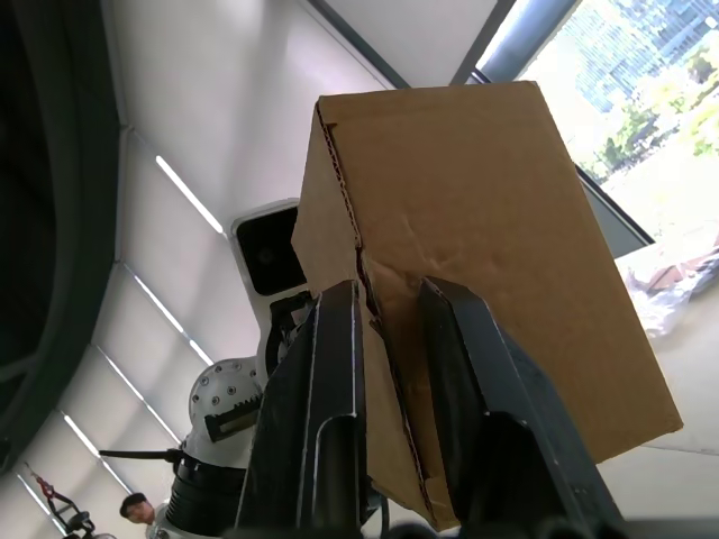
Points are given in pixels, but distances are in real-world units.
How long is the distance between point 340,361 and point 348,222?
0.047 m

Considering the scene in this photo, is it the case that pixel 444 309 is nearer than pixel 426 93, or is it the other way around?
pixel 444 309

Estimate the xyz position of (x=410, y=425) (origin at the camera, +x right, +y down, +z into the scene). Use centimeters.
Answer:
(1.1, 3.4, 9.4)

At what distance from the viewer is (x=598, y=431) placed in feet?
0.338

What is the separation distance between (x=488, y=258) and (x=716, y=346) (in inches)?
16.37

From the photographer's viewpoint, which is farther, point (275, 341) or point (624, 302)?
point (275, 341)

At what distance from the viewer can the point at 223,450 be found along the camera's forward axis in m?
0.269

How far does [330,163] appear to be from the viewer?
0.107m

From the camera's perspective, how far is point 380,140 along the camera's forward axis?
109 mm

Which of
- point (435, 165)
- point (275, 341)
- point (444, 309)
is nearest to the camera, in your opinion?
point (444, 309)

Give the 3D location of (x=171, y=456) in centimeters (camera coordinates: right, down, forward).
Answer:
(-13.0, 13.3, 30.2)

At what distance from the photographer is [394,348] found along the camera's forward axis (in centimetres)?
9.7

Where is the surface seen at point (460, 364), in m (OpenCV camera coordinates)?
(0.016, 0.016, 0.068)

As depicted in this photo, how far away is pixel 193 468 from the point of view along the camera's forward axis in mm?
268

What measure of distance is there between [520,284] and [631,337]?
34mm

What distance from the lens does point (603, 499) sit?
59mm

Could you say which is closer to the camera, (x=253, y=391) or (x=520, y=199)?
(x=520, y=199)

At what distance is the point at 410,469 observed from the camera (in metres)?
0.098

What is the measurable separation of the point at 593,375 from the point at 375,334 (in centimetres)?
5.6

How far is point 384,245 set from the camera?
10.4cm

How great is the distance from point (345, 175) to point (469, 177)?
3.3 centimetres

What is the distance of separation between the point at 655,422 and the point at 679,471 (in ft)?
0.933

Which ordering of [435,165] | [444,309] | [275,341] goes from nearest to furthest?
[444,309], [435,165], [275,341]
